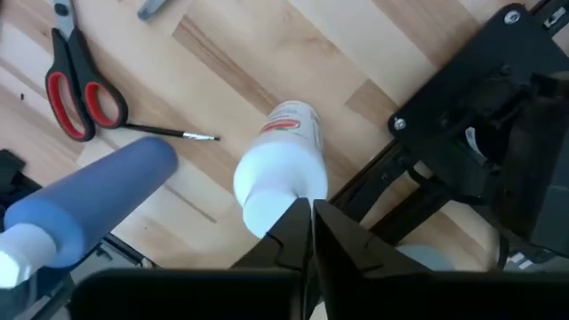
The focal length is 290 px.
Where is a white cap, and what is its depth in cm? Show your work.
Position in the image: (28, 249)
Edge pixels: (28, 224), (28, 277)
Size in pixels = 277 - 224 = 53 px
Physical size ≈ 2.9 cm
Depth = focal length * physical size / size in pixels = 290 * 2.9 / 53 = 15.9 cm
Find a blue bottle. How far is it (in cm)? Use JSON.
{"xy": [60, 220], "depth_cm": 16.8}
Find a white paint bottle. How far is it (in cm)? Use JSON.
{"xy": [279, 176], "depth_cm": 15.5}
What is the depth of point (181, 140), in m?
0.293
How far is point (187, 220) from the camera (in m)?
0.328
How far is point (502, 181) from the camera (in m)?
0.148
